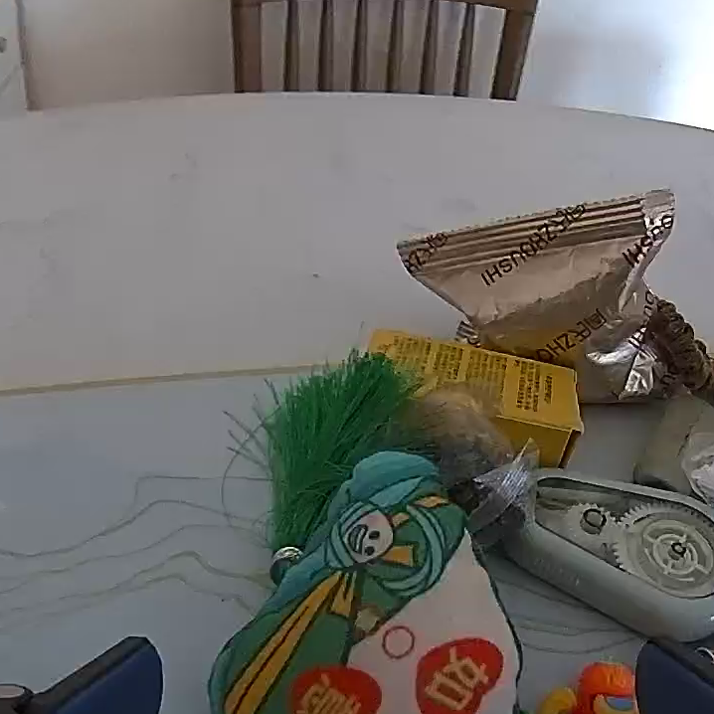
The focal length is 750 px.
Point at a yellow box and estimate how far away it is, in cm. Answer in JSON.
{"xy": [499, 384], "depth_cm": 23.8}
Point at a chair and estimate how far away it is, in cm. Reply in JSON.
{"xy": [379, 21], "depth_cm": 97.7}
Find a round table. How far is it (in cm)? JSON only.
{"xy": [10, 280], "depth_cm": 30.8}
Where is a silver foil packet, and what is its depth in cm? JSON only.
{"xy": [558, 280], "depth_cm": 23.6}
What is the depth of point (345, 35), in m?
0.980
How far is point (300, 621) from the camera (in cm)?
16.3
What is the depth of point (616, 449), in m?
0.264
